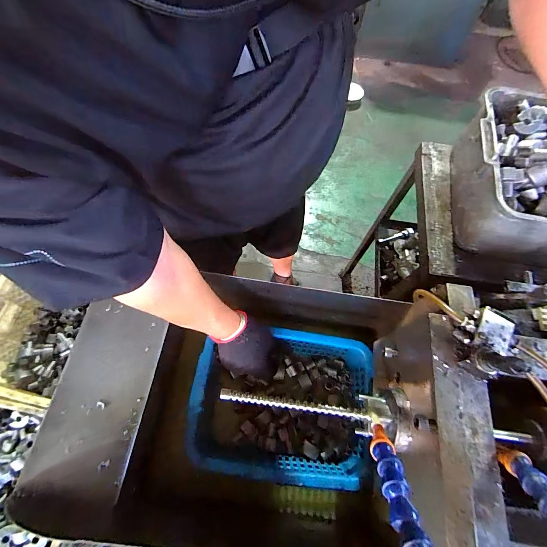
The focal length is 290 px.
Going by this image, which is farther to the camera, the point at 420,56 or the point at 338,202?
the point at 420,56

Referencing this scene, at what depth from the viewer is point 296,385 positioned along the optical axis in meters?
0.609

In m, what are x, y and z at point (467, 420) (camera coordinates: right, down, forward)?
(0.209, 0.159, 0.318)

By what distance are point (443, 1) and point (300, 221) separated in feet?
6.831

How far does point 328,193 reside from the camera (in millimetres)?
1566

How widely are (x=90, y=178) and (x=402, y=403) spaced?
414mm

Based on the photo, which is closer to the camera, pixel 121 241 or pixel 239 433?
pixel 121 241

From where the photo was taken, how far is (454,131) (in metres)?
1.968

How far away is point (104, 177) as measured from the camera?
0.218m

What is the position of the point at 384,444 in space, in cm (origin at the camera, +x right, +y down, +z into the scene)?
(11.5, 17.6, 30.4)

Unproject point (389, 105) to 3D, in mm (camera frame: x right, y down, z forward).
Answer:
(828, -1201, 2104)

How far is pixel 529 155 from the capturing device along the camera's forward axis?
491mm

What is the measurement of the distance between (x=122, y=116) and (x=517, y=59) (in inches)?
100.91

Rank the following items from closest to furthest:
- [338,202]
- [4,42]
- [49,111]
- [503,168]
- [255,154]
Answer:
[4,42] < [49,111] < [255,154] < [503,168] < [338,202]

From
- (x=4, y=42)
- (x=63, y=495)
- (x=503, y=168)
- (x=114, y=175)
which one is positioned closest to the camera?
(x=4, y=42)

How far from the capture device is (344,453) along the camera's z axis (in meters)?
0.556

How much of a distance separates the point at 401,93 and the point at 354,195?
1.052 metres

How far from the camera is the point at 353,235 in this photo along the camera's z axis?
4.885 ft

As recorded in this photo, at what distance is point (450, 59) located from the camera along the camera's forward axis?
192.5cm

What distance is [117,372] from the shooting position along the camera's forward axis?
0.496m

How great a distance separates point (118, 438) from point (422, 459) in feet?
1.422

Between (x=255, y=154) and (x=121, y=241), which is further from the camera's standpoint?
(x=255, y=154)

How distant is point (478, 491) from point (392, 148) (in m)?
2.226
